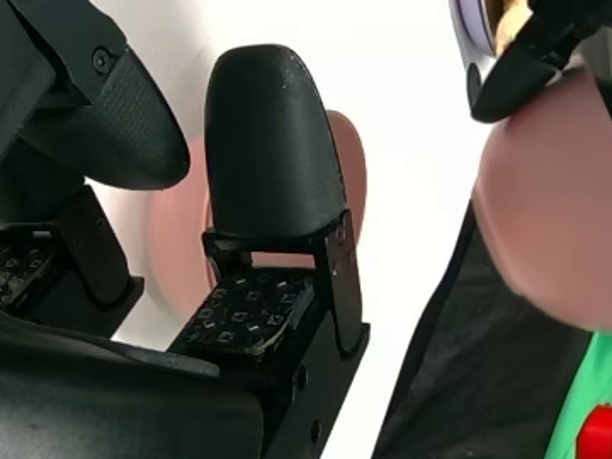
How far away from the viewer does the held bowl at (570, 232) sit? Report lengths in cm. 27.3 cm
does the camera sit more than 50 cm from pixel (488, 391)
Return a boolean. True
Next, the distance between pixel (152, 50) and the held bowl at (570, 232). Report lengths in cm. 21.5 cm
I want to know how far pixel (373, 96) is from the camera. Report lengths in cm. 57.4 cm
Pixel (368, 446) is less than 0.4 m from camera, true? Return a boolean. False
